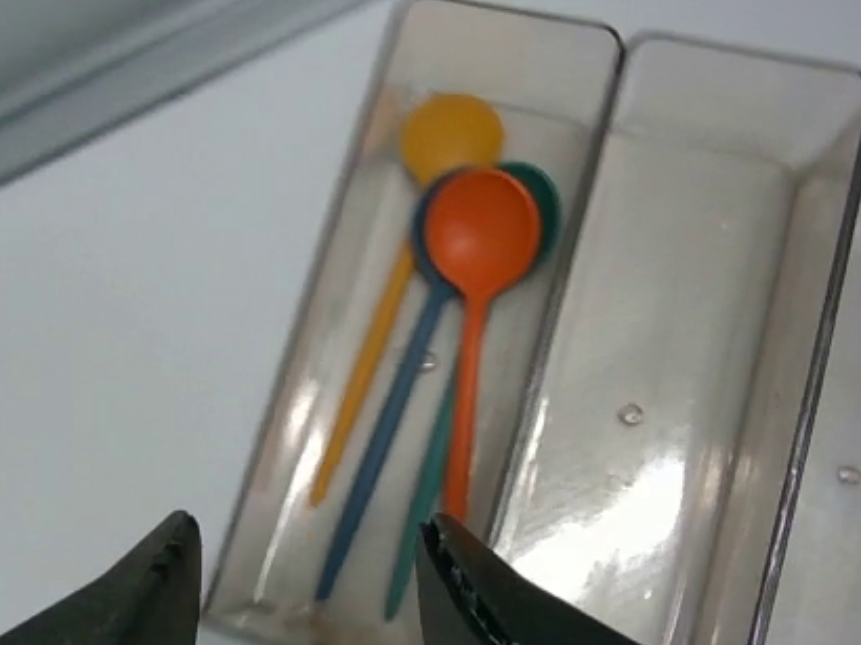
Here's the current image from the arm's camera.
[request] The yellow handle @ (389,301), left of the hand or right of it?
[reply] Right
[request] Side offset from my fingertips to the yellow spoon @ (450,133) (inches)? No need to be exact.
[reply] Right: 2 in
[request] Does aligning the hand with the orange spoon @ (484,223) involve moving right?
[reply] Yes
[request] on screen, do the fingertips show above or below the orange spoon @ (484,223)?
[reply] Below
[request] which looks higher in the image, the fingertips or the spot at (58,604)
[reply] The fingertips
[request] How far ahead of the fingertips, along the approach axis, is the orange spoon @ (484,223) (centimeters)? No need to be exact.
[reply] Around 16 cm
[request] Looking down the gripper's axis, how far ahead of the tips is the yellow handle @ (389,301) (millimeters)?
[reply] Around 159 mm
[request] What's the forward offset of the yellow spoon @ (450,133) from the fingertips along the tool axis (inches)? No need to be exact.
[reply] Around 8 in
